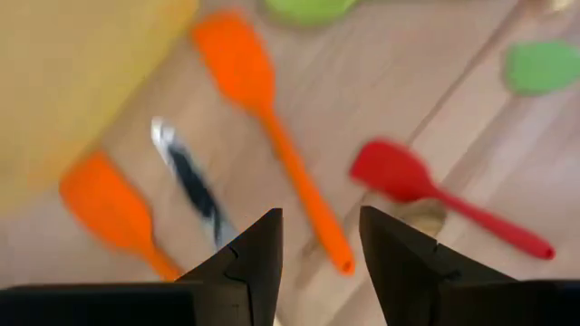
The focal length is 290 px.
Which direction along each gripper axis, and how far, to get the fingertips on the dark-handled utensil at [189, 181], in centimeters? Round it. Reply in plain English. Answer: Shift 8cm left, 2cm down and 8cm forward.
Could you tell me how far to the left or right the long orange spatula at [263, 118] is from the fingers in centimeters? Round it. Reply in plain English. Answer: 3cm left, roughly.
